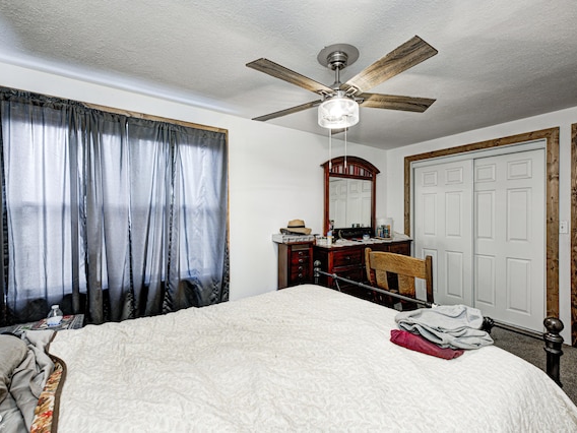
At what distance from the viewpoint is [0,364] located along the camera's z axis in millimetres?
1038

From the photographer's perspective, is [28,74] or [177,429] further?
[28,74]

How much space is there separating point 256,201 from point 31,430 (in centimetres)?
265

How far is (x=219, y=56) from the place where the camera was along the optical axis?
1.98 metres

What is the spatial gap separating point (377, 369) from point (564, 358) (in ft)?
9.02

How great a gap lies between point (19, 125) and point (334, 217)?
330 cm

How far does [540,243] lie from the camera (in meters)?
3.05

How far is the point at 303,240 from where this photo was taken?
3.32m

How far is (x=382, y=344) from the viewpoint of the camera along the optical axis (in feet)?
4.37

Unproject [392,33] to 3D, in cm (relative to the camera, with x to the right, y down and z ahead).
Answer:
(63, -110, 165)

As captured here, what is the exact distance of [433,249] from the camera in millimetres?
4088

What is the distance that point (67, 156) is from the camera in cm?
228

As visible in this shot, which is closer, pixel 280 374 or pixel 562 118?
pixel 280 374

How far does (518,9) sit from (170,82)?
2431 mm

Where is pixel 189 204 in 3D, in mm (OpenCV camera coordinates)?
(-989, -117, 2839)

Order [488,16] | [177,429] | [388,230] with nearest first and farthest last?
[177,429] → [488,16] → [388,230]

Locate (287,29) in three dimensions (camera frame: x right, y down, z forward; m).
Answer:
(0.00, -1.10, 1.65)

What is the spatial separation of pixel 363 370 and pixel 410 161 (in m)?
3.86

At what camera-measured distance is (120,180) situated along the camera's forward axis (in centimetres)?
248

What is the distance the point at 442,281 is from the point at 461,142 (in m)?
1.96

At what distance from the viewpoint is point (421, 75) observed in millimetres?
2136

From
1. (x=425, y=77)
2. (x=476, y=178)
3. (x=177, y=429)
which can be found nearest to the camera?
(x=177, y=429)

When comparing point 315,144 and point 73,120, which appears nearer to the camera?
point 73,120
